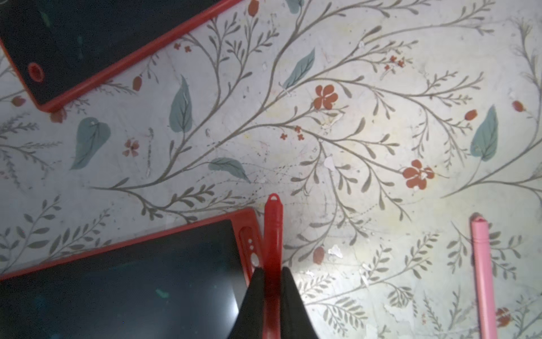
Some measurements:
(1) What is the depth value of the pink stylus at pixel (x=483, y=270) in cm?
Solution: 12
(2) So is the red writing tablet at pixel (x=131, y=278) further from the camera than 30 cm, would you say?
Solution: no
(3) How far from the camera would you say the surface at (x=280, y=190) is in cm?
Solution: 12
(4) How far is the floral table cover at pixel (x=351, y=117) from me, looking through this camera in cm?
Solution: 12
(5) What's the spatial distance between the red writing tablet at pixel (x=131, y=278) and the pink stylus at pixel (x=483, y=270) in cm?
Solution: 22
